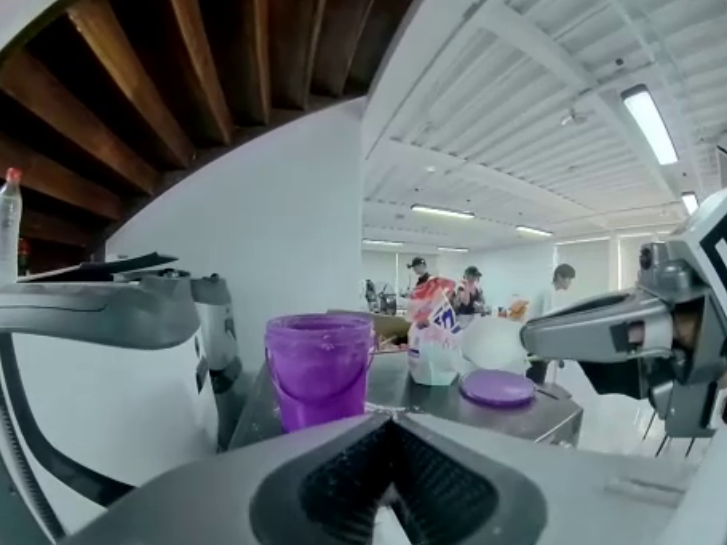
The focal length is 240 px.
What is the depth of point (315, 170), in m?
1.471
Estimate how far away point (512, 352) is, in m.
0.179
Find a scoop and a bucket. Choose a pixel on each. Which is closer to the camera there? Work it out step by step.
Scoop: pixel (491, 349), depth ≈ 18.9 cm
Bucket: pixel (317, 371), depth ≈ 29.3 cm
Compare the depths: 18.9 < 29.3
Closer: scoop
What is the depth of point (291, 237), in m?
1.456
